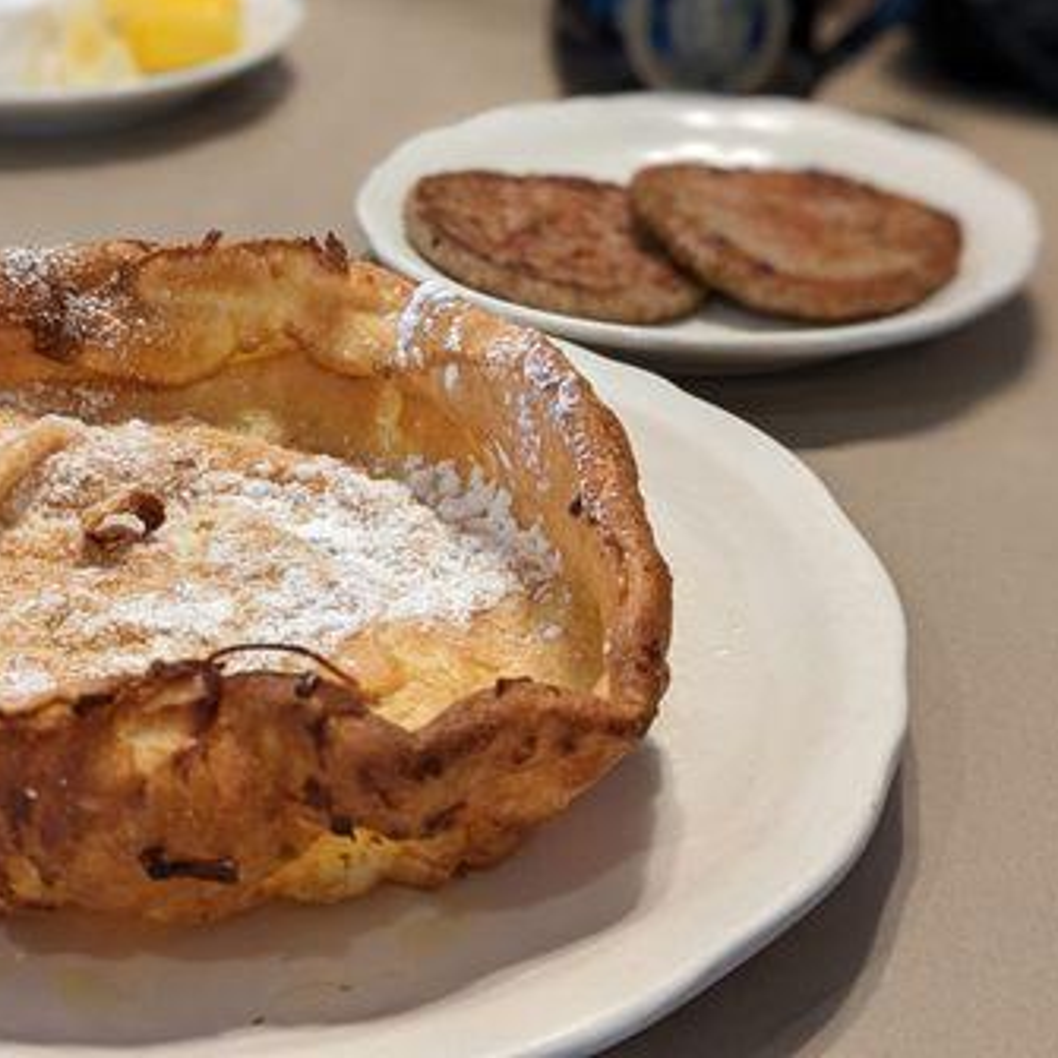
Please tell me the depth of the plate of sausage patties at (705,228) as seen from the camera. 30.5 in
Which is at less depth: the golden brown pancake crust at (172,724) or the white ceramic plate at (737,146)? The golden brown pancake crust
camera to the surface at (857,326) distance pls 29.5 in
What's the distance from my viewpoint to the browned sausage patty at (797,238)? 30.7 in
